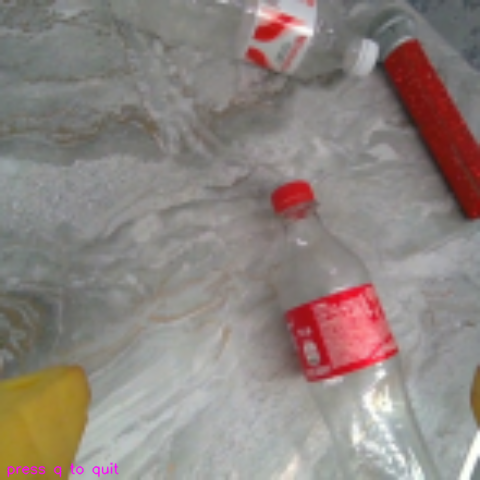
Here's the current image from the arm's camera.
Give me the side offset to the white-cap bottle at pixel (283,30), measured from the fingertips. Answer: 0.004 metres to the right
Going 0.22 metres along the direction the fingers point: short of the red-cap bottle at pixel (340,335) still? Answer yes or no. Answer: no
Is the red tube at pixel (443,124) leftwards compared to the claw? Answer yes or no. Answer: no
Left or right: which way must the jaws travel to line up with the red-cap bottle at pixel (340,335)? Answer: right
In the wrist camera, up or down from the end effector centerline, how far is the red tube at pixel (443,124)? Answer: 0.011 metres up
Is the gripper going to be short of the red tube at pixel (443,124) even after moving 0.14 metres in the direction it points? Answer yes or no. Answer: yes
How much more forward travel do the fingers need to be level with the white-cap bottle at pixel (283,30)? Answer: 0.282 metres
